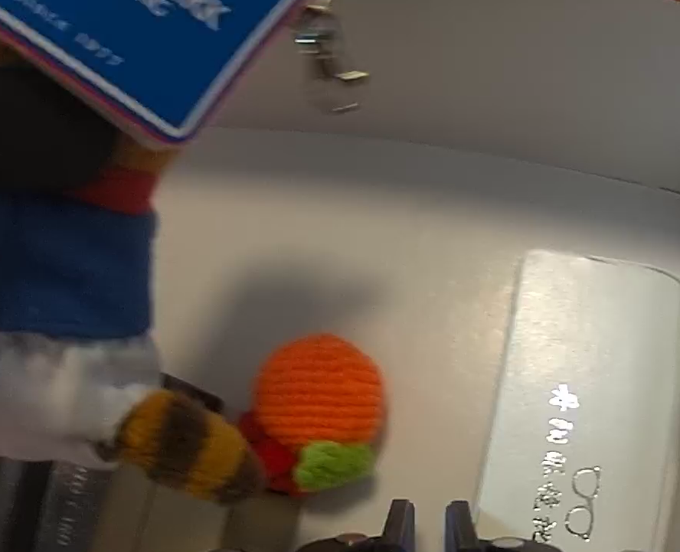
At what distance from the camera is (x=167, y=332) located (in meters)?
0.23

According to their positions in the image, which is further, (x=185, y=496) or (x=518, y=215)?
(x=518, y=215)

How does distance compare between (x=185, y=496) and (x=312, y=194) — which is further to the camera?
(x=312, y=194)

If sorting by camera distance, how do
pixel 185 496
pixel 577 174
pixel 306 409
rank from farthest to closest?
pixel 577 174 > pixel 306 409 > pixel 185 496

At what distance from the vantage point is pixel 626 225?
0.20 metres

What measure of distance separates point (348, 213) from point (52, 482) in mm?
149

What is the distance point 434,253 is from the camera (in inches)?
8.47

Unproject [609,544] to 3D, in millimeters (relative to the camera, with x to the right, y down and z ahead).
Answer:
(78, 77, 141)

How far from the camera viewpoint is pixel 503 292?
202 mm

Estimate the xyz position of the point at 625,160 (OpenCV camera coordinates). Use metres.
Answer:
(0.104, -0.047, 0.195)

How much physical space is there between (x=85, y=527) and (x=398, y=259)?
0.14m

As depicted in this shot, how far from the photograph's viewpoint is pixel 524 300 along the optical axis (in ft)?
0.57

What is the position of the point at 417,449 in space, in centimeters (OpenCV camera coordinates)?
(2.6, 5.8, 18.8)

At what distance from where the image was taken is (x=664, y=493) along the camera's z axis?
155 mm

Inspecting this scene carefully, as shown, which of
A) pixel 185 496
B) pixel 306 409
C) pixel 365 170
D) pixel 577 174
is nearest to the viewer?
pixel 185 496

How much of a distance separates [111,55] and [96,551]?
0.14 metres

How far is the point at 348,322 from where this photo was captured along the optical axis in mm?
213

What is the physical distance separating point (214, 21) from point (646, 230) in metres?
0.17

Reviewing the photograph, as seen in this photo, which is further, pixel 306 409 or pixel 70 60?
pixel 306 409

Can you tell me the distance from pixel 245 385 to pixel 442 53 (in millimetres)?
138

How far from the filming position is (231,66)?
90 millimetres

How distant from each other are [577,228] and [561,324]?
0.175ft

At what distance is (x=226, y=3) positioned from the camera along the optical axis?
0.09 meters
